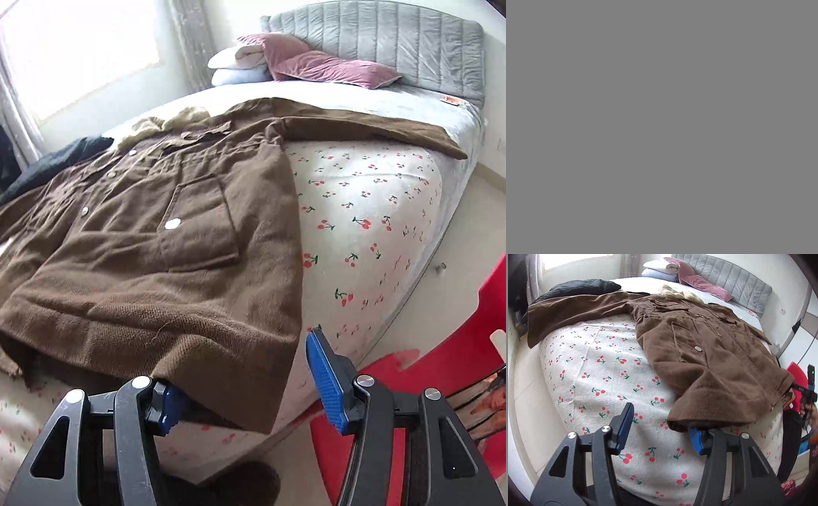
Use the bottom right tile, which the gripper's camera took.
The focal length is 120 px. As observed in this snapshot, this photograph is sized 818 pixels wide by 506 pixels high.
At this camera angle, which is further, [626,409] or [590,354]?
[590,354]

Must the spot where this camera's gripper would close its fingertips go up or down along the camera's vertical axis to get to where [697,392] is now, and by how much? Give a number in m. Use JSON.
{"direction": "up", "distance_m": 0.022}

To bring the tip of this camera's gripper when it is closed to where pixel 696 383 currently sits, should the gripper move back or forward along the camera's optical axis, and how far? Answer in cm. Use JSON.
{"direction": "back", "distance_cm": 2.9}

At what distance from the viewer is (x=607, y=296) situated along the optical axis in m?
0.348

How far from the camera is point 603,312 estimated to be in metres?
0.281

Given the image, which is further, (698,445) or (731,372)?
(731,372)

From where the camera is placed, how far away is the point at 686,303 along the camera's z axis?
0.443 m

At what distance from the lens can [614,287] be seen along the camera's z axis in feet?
1.764

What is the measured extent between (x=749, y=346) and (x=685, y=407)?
36.5cm

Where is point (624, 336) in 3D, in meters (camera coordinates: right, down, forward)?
(-0.068, -0.083, 0.235)

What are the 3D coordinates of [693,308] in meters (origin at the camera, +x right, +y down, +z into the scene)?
(0.147, -0.277, 0.420)

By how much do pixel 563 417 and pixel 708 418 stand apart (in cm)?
15.5

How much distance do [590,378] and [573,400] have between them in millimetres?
42

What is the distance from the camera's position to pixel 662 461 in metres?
0.095

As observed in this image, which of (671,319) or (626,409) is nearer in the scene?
(626,409)

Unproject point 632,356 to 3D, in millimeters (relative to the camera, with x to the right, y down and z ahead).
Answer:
(-42, -33, 193)

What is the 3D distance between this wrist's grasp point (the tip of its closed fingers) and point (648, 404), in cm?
1.3

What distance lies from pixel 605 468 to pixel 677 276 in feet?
5.805

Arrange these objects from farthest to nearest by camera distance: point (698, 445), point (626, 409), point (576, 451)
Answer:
point (626, 409) > point (698, 445) > point (576, 451)

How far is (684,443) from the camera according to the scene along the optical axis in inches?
4.32

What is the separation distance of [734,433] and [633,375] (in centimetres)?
16.6

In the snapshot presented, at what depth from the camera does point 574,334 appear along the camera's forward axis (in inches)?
8.04

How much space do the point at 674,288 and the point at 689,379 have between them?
109.9 centimetres

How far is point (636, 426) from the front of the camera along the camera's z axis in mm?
116

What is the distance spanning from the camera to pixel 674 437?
0.113 meters

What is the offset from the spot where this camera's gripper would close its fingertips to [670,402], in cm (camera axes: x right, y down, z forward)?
(1.6, -0.3, 1.4)

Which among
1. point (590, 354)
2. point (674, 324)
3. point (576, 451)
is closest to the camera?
point (576, 451)
